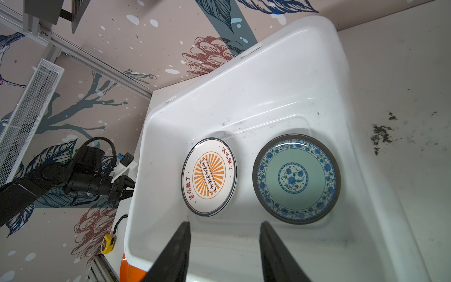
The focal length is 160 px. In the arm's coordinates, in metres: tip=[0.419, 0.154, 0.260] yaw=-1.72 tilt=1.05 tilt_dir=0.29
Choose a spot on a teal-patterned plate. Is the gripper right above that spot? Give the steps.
Teal-patterned plate: pixel (296, 178)
Where the gripper would land: (305, 220)
Error right in the picture ≈ -0.004 m
Error up in the picture ≈ 0.066 m
Picture right, in the arm's axes = (cos(yaw), sin(yaw)) = (cos(-1.72), sin(-1.72)) = (-0.149, -0.989)
Picture up, in the arm's axes = (-sin(yaw), cos(yaw)) = (0.989, -0.149)
Move = error right * picture right + error up * picture up = -0.004 * (-0.149, -0.989) + 0.066 * (0.989, -0.149) = (0.066, -0.006) m
Target = tip + move = (0.419, 0.154) + (0.066, -0.006) = (0.485, 0.148) m
Length of the move = sqrt(0.066^2 + (-0.006)^2) = 0.066 m
Lined up (within 0.02 m)? 0.066 >= 0.02, so no
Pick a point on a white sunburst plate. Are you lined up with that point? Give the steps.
White sunburst plate: pixel (209, 177)
Where the gripper would land: (305, 220)
Error right in the picture ≈ -0.205 m
Error up in the picture ≈ 0.093 m
Picture right, in the arm's axes = (cos(yaw), sin(yaw)) = (cos(-1.72), sin(-1.72)) = (-0.149, -0.989)
Picture up, in the arm's axes = (-sin(yaw), cos(yaw)) = (0.989, -0.149)
Move = error right * picture right + error up * picture up = -0.205 * (-0.149, -0.989) + 0.093 * (0.989, -0.149) = (0.123, 0.189) m
Target = tip + move = (0.419, 0.154) + (0.123, 0.189) = (0.542, 0.343) m
Length of the move = sqrt(0.123^2 + 0.189^2) = 0.225 m
Lined up (within 0.02 m)? 0.225 >= 0.02, so no
